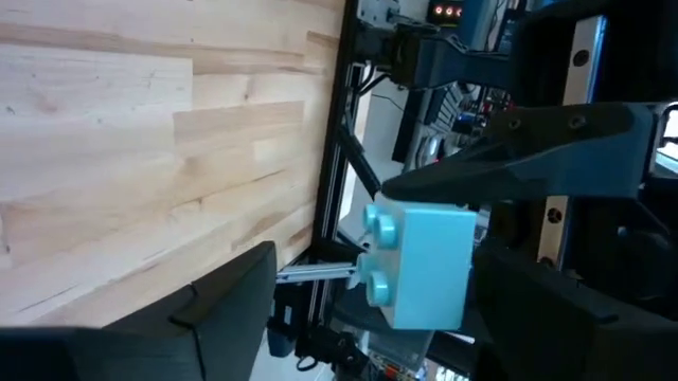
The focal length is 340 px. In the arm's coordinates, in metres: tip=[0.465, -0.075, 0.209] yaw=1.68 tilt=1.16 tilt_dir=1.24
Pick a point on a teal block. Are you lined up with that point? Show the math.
Teal block: at (420, 264)
Going straight down, the gripper lands: left of the picture
Error right in the picture ≈ -0.009 m (as if seen from straight overhead; perspective puts the point's pixel right of the landing spot)
Error up in the picture ≈ 0.016 m
Picture right, in the arm's axes = (cos(yaw), sin(yaw)) = (cos(1.68), sin(1.68)) = (-0.109, 0.994)
Picture up, in the arm's axes = (-sin(yaw), cos(yaw)) = (-0.994, -0.109)
Move = error right × picture right + error up × picture up = -0.009 × (-0.109, 0.994) + 0.016 × (-0.994, -0.109) = (-0.015, -0.011) m
Goal = tip + move = (0.465, -0.075) + (-0.015, -0.011) = (0.450, -0.086) m
Length of the move = √((-0.015)² + (-0.011)²) = 0.019 m
Lined up (within 0.02 m)? 0.019 < 0.02, so yes
